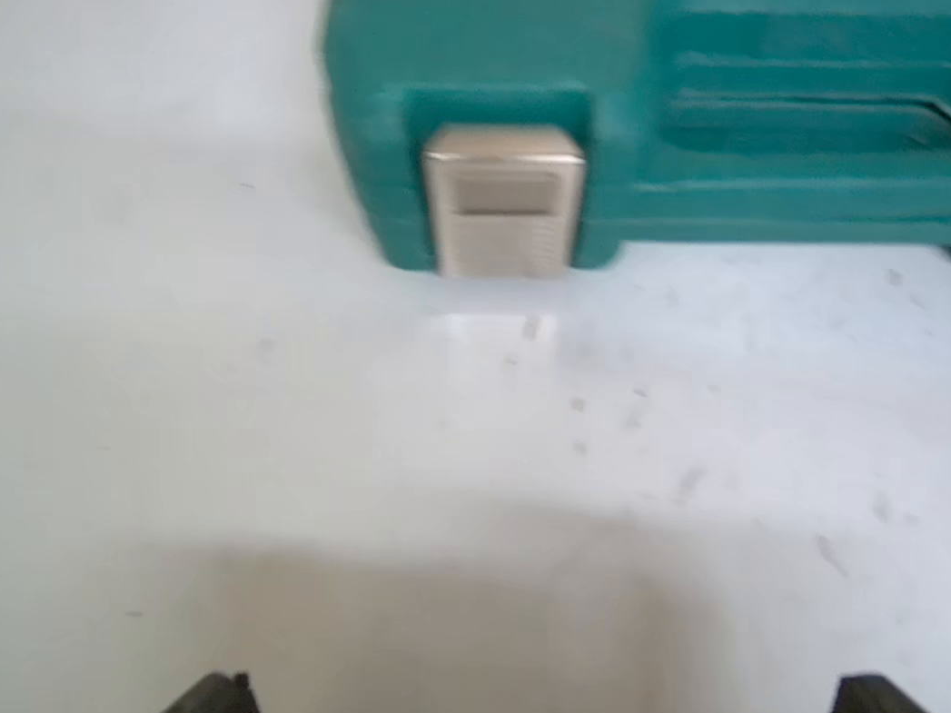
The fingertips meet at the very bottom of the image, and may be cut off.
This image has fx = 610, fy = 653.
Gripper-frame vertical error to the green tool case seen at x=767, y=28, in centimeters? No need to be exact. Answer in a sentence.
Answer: The up/down move of the end effector in its own frame that lines it up with the green tool case seen at x=767, y=28 is 9 centimeters up.
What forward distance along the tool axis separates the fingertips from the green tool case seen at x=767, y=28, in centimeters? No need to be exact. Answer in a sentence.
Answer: In the pointing direction, the distance still to close between the jaws and the green tool case seen at x=767, y=28 is 11 centimeters.
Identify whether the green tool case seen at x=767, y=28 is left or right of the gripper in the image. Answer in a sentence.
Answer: Measured against the claw, the green tool case seen at x=767, y=28 lies right.
